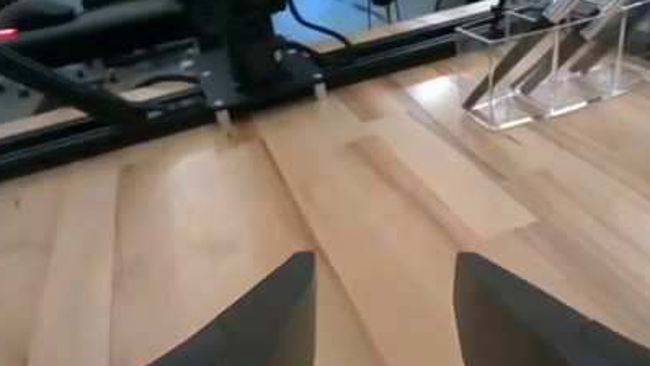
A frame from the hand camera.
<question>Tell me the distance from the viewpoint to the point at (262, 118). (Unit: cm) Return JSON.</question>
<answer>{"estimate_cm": 54.2}</answer>
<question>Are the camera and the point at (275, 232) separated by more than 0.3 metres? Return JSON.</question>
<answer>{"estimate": true}</answer>
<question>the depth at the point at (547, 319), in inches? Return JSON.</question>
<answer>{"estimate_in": 2.9}</answer>
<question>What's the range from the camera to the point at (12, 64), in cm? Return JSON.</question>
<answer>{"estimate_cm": 47.9}</answer>
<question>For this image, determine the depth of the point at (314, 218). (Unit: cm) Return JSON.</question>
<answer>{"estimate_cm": 37.9}</answer>
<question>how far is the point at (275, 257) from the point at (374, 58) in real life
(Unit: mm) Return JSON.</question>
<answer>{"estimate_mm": 319}</answer>
